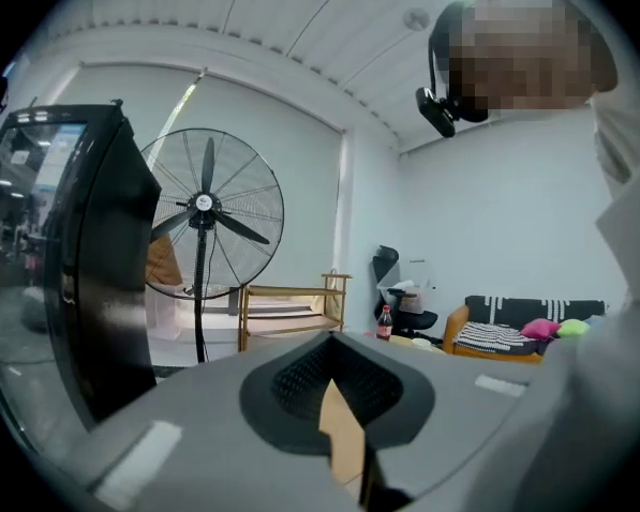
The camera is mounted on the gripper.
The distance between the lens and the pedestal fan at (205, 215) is 0.60 meters.
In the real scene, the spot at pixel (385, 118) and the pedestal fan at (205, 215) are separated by 2.48 meters, point to point.
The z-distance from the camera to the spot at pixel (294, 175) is 1.44 meters.
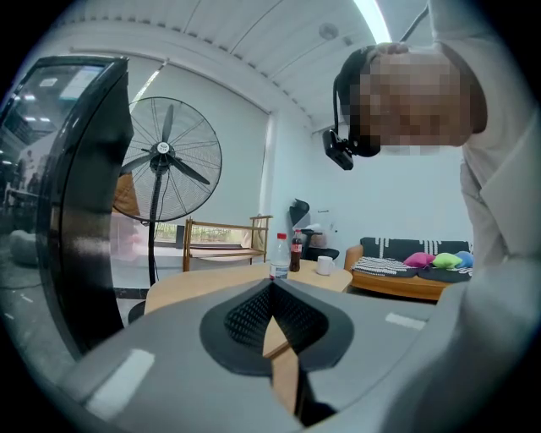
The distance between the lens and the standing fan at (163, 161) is 0.54 meters.
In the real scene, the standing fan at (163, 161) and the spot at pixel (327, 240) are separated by 1.69 meters, point to point.
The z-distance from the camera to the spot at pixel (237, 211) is 1.49 meters.
